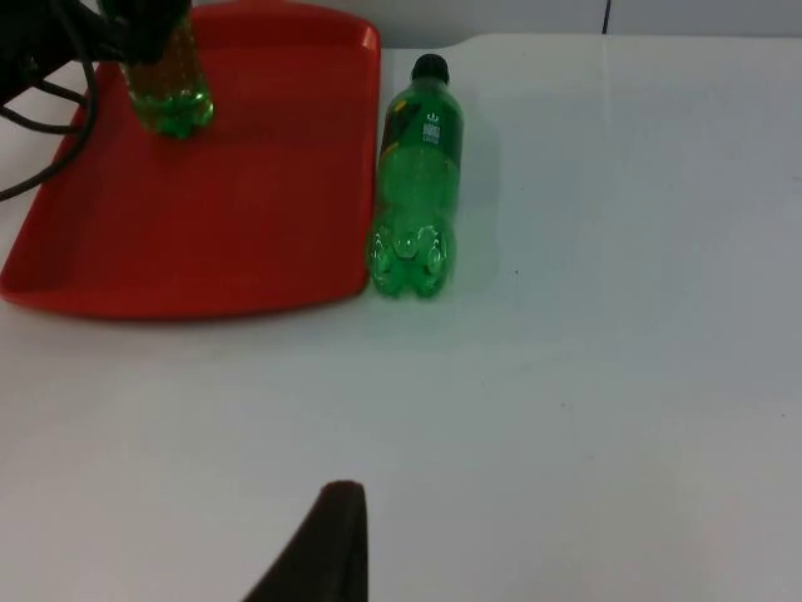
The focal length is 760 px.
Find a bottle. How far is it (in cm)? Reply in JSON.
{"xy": [410, 245], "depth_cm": 48.1}
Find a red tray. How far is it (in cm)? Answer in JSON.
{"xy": [243, 218], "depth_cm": 57.5}
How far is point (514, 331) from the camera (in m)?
0.493
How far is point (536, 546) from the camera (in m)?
0.400
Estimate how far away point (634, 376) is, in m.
0.466
